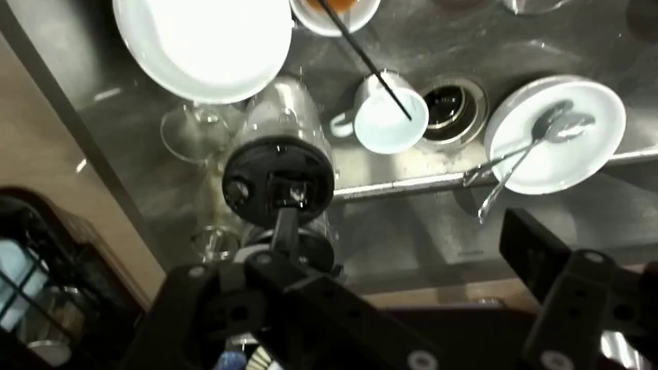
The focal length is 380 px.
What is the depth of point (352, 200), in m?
0.619
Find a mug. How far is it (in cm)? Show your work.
Position in the image: (376, 119)
Edges: (362, 144), (410, 87)
Apparent size = sqrt((410 - 362)^2 + (144 - 87)^2) = 75 px
Physical size: about 9.2 cm
Depth = focal length * physical size / apparent size = 380 * 9.2 / 75 = 46.6 cm
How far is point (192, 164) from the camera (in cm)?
56.3
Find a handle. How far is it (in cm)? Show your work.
Position in the image: (483, 211)
Edges: (478, 219), (529, 146)
Apparent size = sqrt((529 - 478)^2 + (219 - 146)^2) = 89 px
Physical size: about 12.8 cm
Depth = focal length * physical size / apparent size = 380 * 12.8 / 89 = 54.7 cm
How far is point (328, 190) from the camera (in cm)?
32.0
